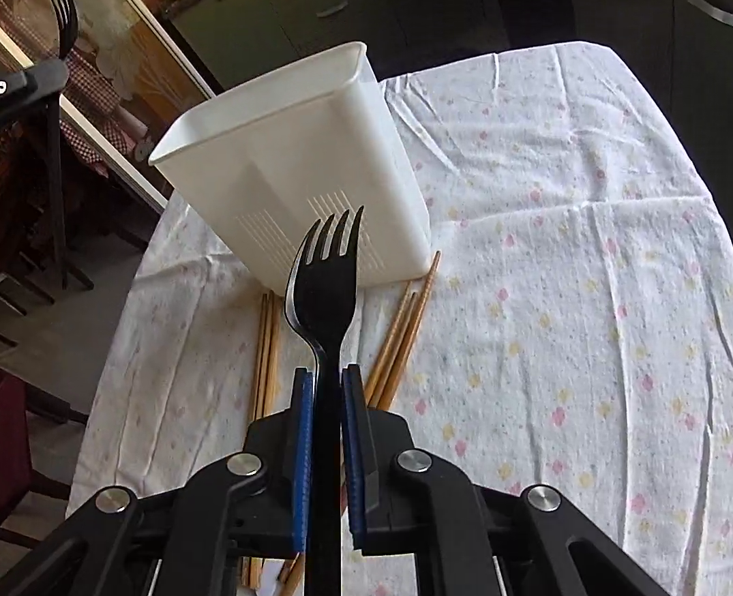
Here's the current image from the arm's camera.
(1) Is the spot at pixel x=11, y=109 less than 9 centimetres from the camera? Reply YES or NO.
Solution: NO
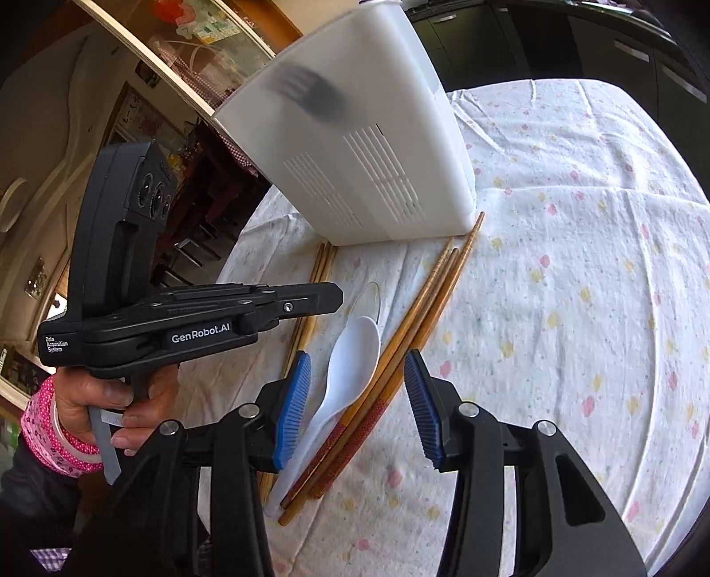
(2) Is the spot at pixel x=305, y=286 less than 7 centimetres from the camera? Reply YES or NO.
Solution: NO
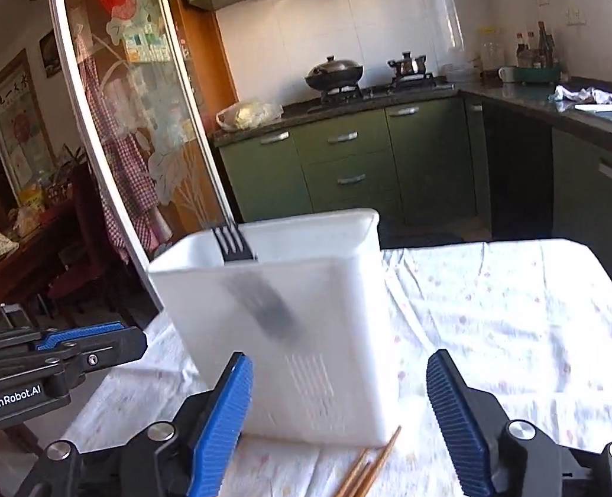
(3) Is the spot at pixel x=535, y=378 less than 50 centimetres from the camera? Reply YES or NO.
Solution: YES
